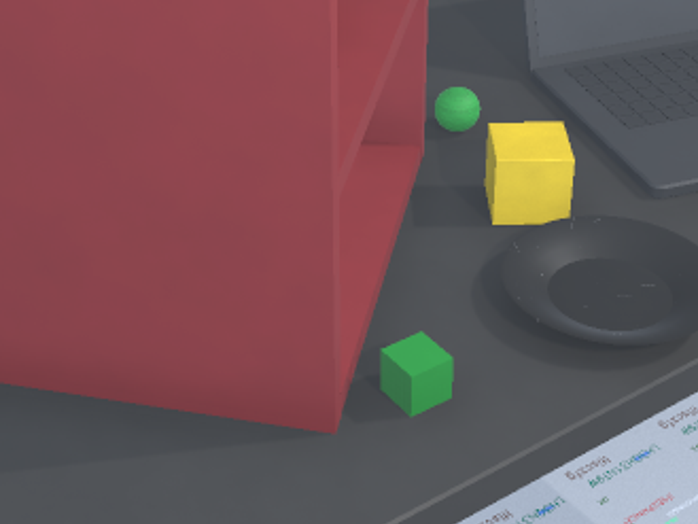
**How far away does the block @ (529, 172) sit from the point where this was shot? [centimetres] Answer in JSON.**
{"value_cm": 98.7}

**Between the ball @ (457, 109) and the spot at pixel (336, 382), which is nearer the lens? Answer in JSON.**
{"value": "spot at pixel (336, 382)"}

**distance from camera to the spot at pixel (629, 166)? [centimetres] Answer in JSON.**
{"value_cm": 106.3}

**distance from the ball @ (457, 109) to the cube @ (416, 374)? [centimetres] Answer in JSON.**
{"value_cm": 34.0}

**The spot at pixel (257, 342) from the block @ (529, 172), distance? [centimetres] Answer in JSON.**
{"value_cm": 28.5}

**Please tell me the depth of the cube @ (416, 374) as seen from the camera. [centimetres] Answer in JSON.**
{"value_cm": 82.5}

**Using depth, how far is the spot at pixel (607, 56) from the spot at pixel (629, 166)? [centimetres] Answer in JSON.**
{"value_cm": 18.5}

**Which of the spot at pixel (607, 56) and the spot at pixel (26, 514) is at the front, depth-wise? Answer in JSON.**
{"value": "spot at pixel (26, 514)"}

